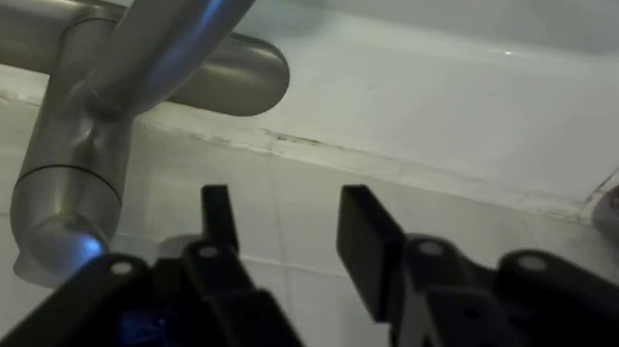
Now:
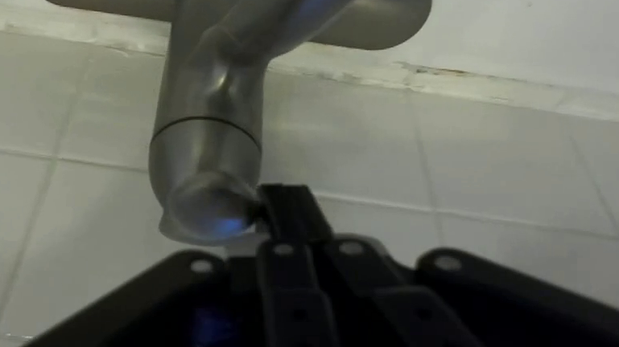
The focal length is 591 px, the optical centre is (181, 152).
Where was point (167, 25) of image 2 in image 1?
[45, 77]
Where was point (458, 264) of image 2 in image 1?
on the gripper
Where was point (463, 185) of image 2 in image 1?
[310, 243]
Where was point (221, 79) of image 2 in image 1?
[87, 132]
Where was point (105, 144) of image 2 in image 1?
out of view
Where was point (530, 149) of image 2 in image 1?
hidden
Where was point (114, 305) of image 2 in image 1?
on the gripper
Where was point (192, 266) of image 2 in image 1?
on the gripper
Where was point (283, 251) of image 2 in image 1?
on the gripper
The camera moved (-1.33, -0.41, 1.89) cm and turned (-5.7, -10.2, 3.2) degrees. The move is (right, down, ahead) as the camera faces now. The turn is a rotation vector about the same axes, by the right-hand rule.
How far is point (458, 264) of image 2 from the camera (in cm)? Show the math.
Same point in image 1: it moves with the camera, so can't triangulate
Depth ≈ 11.8 cm
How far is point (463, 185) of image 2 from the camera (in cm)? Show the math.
Same point in image 1: (310, 243)
Lens distortion: small
With the camera's turn undone = (310, 243) rotated by (5.7, 10.2, -3.2) degrees = (428, 176)
Parallax in x = 428 − 463 = -35 px
Pixels from centre = 428 − 181 = 247 px
Depth = (focal length × move right − pixels from centre × move ahead) ÷ parallax = (591 × (-1.33) − 247 × 1.89) ÷ (-35) = (-786.03 − 466.83) ÷ (-35) = -1252.86 ÷ (-35) = 35.8 cm
